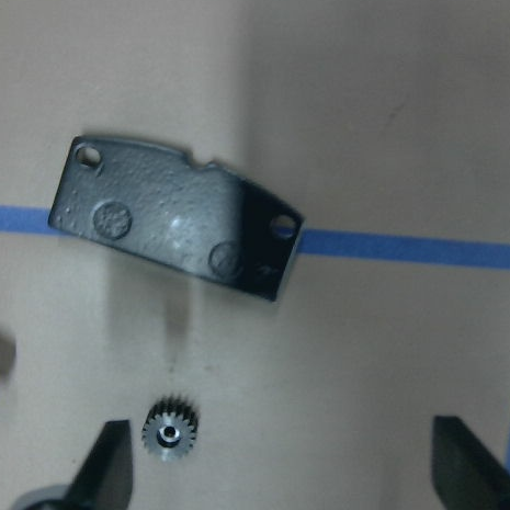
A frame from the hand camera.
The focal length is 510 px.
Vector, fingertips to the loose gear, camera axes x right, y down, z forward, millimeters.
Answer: (-40, 18, 51)
